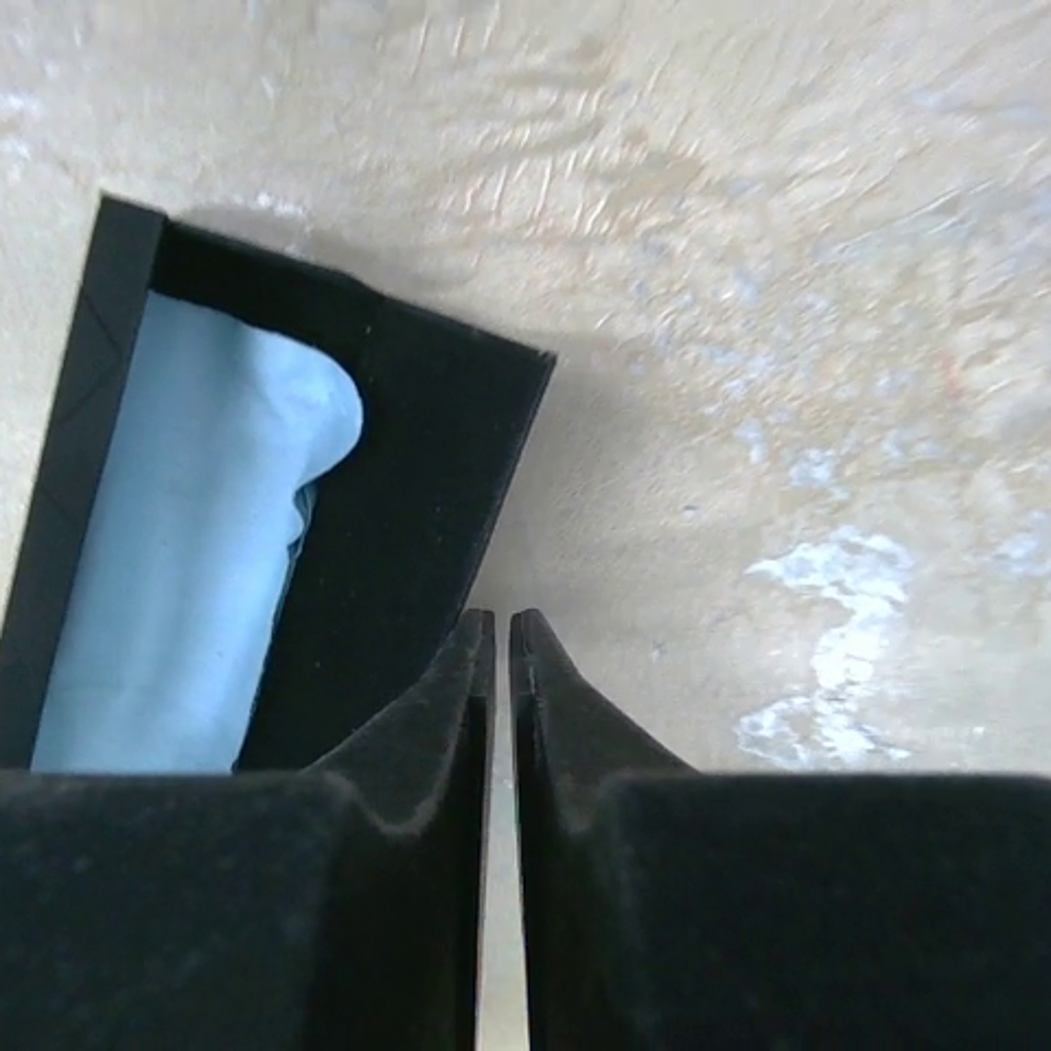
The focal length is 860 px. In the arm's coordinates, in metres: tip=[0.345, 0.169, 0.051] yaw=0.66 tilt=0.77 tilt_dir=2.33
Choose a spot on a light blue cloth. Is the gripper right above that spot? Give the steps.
Light blue cloth: pixel (239, 414)
Going straight down, the gripper lands at: (523, 586)
Offset right in the picture ≈ -0.058 m
Offset up in the picture ≈ 0.038 m
Picture right, in the arm's axes = (cos(yaw), sin(yaw)) = (cos(0.66), sin(0.66)) = (0.790, 0.613)
Picture up, in the arm's axes = (-sin(yaw), cos(yaw)) = (-0.613, 0.790)
Move = offset right · picture right + offset up · picture up = -0.058 · (0.790, 0.613) + 0.038 · (-0.613, 0.790) = (-0.069, -0.006) m
New position = tip + move = (0.345, 0.169) + (-0.069, -0.006) = (0.276, 0.163) m
Length of the move = √((-0.069)² + (-0.006)²) = 0.069 m
Lined up (within 0.02 m)? 0.069 ≥ 0.02, so no
